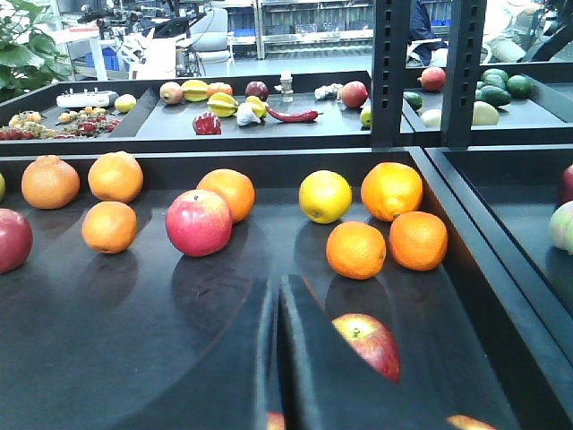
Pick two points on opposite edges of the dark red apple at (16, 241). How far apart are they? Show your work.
Actual size ≈ 7.9 cm
Opposite edges: (16, 211), (16, 267)
Size in pixels = 267 - 211 = 56 px
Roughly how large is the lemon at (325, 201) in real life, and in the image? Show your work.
Actual size ≈ 8.4 cm
Opposite edges: (325, 170), (325, 223)
Size in pixels = 223 - 170 = 53 px
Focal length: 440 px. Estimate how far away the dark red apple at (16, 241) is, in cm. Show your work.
Distance from the camera = focal length · actual size / size in pixels = 440 · 7.9 / 56 = 62.1 cm
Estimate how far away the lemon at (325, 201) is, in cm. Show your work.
Distance from the camera = focal length · actual size / size in pixels = 440 · 8.4 / 53 = 69.7 cm
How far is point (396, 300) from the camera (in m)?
0.534
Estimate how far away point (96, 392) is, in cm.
43.3
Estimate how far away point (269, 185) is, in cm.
86.7
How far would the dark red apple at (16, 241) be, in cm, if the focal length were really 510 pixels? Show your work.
Distance from the camera = focal length · actual size / size in pixels = 510 · 7.9 / 56 = 71.9 cm
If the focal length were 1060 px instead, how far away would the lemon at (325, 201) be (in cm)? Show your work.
Distance from the camera = focal length · actual size / size in pixels = 1060 · 8.4 / 53 = 168.0 cm
